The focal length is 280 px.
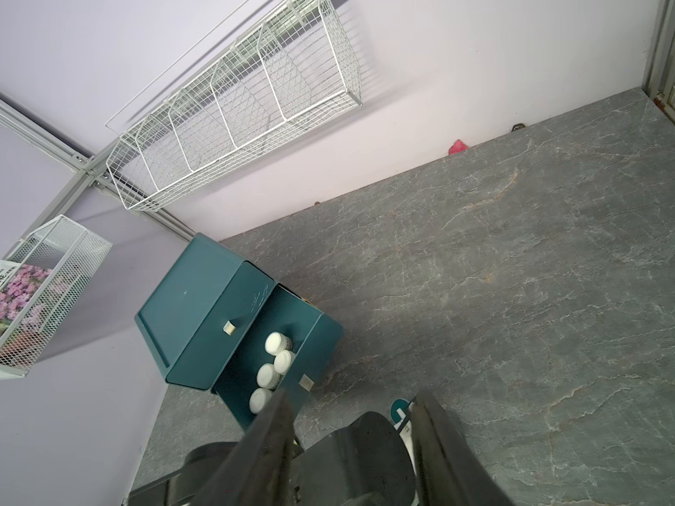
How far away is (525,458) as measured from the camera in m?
0.338

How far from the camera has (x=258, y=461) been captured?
7.0 cm

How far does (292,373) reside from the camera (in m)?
0.400

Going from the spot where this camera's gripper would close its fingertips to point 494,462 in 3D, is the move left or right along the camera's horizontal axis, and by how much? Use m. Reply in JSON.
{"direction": "right", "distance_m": 0.191}

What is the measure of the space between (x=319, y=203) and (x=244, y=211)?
23.9 centimetres

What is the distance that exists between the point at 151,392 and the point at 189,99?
680mm

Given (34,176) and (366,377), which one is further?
(34,176)

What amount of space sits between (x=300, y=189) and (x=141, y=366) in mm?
596

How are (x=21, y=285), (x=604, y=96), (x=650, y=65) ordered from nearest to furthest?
(x=650, y=65) → (x=604, y=96) → (x=21, y=285)

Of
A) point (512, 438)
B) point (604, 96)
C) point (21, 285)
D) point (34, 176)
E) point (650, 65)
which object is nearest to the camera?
point (512, 438)

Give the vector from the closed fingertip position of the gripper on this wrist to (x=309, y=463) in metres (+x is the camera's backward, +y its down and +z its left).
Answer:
(-0.103, 0.086, 0.023)

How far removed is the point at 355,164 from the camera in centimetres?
70.1

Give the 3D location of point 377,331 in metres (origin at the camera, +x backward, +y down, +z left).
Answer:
(-0.519, 0.133, -0.074)

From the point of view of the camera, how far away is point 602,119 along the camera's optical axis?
0.492 metres

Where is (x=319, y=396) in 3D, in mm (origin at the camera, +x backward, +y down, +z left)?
(-514, 238, 31)

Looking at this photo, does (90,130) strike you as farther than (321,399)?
Yes

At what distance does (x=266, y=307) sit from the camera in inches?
20.53

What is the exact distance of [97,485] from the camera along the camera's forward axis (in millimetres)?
633

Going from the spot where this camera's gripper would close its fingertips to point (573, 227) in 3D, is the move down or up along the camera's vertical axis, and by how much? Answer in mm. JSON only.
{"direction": "up", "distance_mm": 87}

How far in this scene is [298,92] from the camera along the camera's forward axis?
57.6 cm

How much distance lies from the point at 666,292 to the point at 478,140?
0.406m

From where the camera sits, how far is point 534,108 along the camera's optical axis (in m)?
0.550

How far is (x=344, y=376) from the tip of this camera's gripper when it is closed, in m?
0.441

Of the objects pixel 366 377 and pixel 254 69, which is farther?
pixel 254 69

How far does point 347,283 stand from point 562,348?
1.216ft

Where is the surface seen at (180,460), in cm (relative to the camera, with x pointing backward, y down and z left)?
(-60.7, 39.7, 32.1)

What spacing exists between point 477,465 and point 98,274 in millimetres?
911
